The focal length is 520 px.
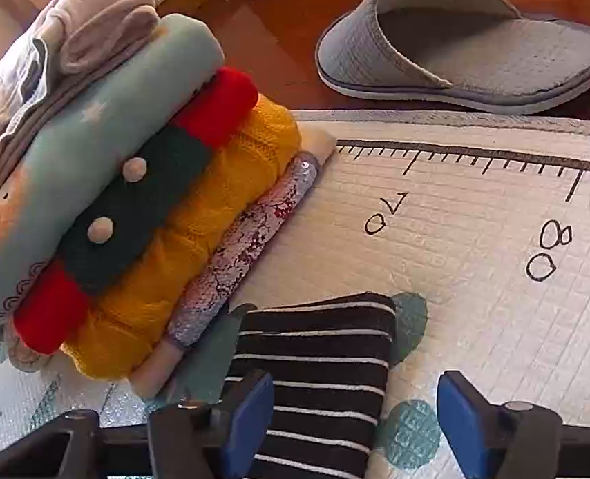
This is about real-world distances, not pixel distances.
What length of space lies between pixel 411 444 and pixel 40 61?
0.844ft

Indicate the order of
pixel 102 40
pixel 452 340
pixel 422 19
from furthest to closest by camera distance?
pixel 422 19, pixel 102 40, pixel 452 340

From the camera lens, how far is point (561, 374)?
15.0cm

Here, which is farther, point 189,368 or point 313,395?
point 189,368

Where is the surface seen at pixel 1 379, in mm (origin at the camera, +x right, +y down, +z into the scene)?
(-381, 171, 564)

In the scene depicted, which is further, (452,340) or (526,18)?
(526,18)

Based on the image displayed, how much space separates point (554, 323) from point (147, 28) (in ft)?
0.78

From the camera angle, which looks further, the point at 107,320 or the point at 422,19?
the point at 422,19

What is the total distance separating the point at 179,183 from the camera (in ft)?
0.89

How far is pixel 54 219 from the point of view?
9.63 inches

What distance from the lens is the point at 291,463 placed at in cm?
19.3

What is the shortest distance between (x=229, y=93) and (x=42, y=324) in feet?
0.53

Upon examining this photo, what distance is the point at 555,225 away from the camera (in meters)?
0.19

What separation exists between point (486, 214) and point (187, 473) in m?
0.18

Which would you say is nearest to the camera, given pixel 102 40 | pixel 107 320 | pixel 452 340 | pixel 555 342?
pixel 555 342

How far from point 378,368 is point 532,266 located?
0.238 feet

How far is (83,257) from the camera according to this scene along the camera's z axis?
0.26m

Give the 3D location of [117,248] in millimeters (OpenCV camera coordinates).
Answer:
(-94, 4, 261)

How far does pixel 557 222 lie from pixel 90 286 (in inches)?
8.99

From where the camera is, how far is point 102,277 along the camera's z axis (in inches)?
10.31

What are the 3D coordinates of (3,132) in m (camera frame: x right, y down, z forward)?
(-0.170, -0.063, 0.261)

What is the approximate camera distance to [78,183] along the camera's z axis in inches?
9.64

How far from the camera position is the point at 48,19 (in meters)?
0.23
